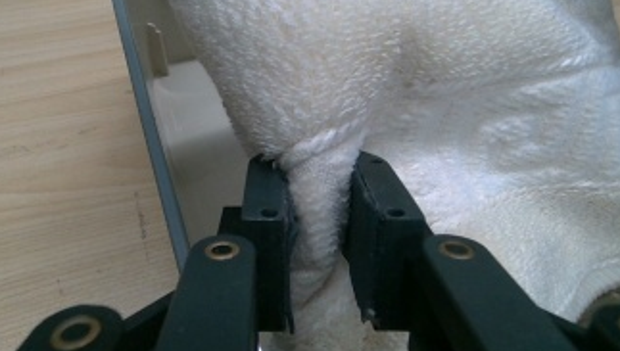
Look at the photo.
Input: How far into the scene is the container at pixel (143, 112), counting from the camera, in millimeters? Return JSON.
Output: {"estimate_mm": 145}
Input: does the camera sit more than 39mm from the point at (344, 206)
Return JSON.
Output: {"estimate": true}
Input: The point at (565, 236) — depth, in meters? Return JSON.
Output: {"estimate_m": 0.137}
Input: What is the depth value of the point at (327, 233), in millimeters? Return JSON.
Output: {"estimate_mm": 94}
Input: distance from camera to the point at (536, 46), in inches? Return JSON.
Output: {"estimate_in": 4.5}
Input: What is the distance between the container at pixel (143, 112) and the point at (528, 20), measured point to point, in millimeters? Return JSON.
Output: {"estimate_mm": 122}
